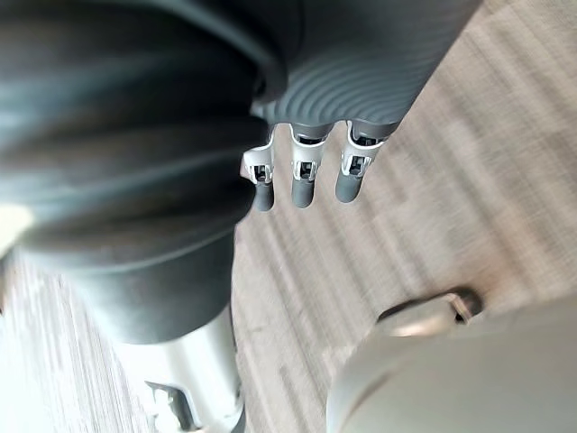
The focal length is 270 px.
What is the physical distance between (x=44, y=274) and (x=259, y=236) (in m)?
1.154

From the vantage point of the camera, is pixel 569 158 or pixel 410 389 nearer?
pixel 410 389

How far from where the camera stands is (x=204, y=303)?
6.6 cm

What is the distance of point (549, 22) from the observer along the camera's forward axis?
0.476 meters

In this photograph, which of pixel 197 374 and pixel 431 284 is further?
pixel 431 284

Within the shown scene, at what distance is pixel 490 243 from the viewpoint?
50.6cm

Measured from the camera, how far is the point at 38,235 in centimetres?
4.8

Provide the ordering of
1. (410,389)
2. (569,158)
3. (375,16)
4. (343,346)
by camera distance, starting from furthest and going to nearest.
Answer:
(343,346) > (569,158) > (410,389) > (375,16)

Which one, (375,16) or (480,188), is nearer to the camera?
(375,16)

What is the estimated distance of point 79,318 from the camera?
108.6cm

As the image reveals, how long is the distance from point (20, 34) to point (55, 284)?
4.979ft

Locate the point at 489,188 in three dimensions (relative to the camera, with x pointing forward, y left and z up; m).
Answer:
(0.509, -0.390, 0.071)

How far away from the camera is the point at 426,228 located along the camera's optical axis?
55.3 cm

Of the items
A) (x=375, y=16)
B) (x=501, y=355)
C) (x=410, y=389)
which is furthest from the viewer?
(x=410, y=389)

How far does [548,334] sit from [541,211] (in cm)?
42.0

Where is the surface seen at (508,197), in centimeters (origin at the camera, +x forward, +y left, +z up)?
(49.6, -41.5, 5.5)

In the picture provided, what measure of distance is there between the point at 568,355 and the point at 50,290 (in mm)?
1611

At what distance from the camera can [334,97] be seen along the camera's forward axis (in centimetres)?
8.6

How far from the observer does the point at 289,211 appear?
69.6 centimetres

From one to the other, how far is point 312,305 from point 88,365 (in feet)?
3.217

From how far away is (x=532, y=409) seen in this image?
0.148 meters

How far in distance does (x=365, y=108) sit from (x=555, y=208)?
1.898ft

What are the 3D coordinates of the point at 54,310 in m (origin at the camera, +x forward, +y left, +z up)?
(1.172, 0.997, -0.366)
